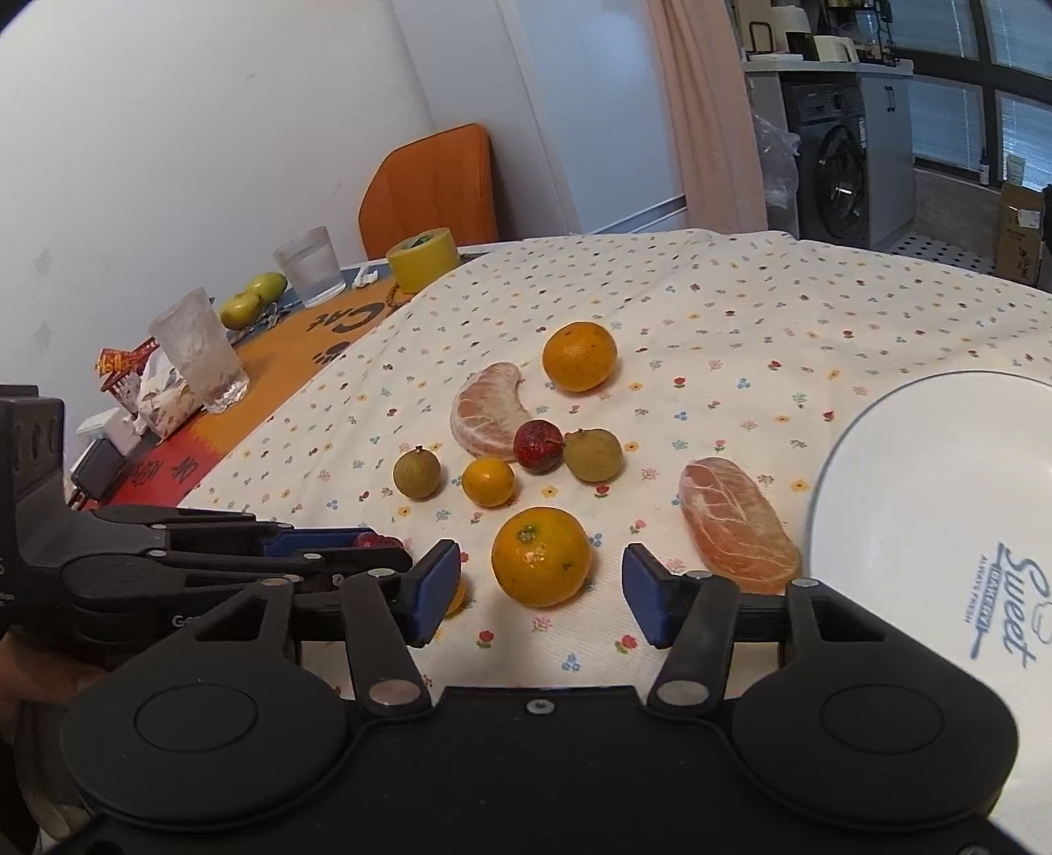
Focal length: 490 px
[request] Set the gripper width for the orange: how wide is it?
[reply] ~0.039 m
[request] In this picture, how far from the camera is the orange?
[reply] ~0.177 m
